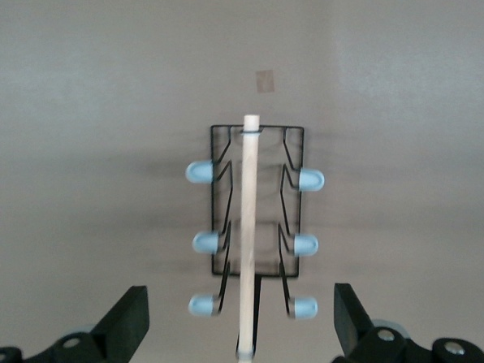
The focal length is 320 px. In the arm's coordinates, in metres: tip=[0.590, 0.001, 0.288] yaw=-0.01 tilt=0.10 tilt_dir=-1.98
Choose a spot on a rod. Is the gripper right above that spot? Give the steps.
Rod: pixel (252, 121)
Going straight down, the gripper lands at: (255, 218)
Offset right in the picture ≈ -0.002 m
Offset up in the picture ≈ 0.085 m
Picture right, in the arm's axes = (cos(yaw), sin(yaw)) = (cos(-0.01), sin(-0.01)) = (1.000, -0.010)
Picture up, in the arm's axes = (-sin(yaw), cos(yaw)) = (0.010, 1.000)
Move = offset right × picture right + offset up × picture up = -0.002 × (1.000, -0.010) + 0.085 × (0.010, 1.000) = (-0.001, 0.085) m
Target = tip + move = (0.590, 0.001) + (-0.001, 0.085) = (0.589, 0.086) m
Distance to move = √((-0.001)² + 0.085²) = 0.085 m
Lined up (within 0.02 m)? 0.085 ≥ 0.02, so no
